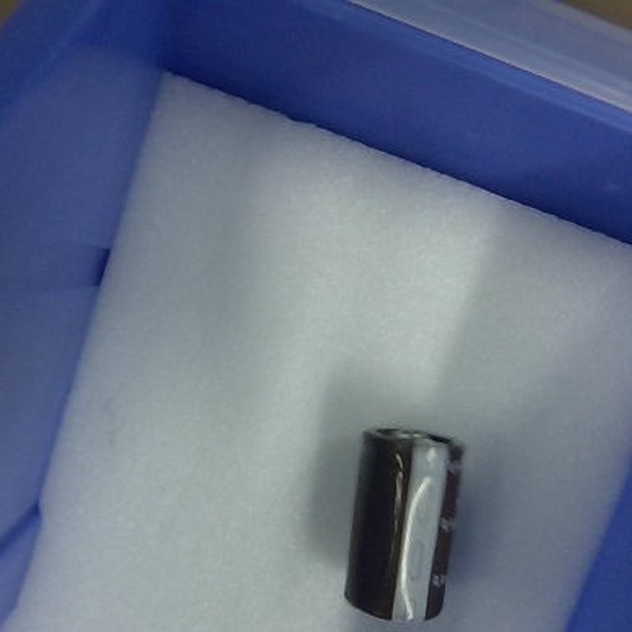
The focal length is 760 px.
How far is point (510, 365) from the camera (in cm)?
26.0
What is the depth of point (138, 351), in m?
0.25
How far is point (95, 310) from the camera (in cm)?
25.3
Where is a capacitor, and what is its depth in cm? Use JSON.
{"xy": [410, 467], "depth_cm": 23.5}
